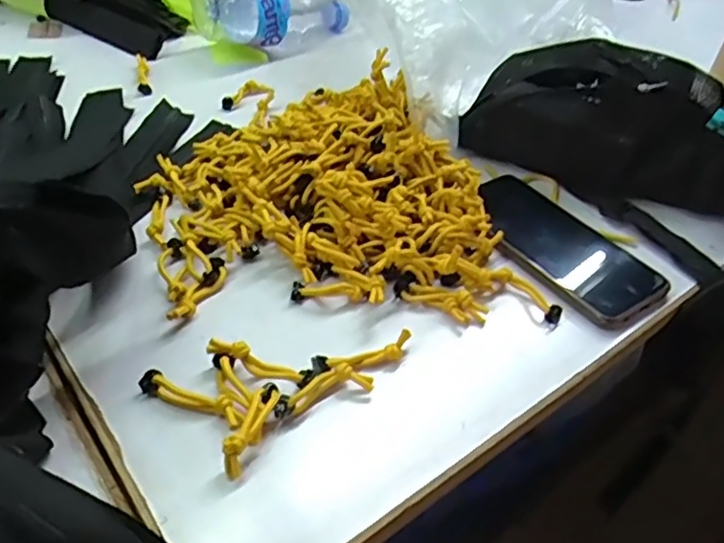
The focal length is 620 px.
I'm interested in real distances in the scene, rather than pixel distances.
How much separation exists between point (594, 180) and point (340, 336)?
283 millimetres

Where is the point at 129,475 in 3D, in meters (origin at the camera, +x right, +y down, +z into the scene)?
(-0.115, 0.101, 0.311)

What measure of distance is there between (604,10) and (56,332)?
81.8 centimetres

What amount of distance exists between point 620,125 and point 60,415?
44.6 centimetres

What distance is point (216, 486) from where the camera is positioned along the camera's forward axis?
31.0 cm

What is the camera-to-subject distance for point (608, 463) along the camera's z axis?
3.837ft

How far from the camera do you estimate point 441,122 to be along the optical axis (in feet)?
1.819

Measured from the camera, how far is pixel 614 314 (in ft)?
1.377

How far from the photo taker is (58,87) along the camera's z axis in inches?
23.10

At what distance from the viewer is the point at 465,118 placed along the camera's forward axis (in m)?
0.577

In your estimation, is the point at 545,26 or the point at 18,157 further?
the point at 545,26

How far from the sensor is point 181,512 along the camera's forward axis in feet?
0.980

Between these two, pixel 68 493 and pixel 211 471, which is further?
pixel 211 471

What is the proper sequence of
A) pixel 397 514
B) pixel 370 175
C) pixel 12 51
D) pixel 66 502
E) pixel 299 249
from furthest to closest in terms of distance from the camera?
pixel 12 51 → pixel 370 175 → pixel 299 249 → pixel 397 514 → pixel 66 502

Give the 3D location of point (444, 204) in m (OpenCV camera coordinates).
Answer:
(0.063, -0.051, 0.473)

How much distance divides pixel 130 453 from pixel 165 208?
8.07 inches

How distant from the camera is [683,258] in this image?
1.565ft

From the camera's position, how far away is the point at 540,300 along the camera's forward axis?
427 millimetres

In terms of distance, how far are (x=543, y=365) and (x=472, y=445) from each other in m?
0.086

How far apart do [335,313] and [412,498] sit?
134 mm

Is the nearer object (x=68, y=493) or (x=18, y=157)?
(x=68, y=493)

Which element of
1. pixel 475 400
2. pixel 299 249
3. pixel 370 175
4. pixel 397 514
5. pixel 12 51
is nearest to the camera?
pixel 397 514

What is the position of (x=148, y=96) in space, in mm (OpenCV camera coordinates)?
(-202, -167, 590)
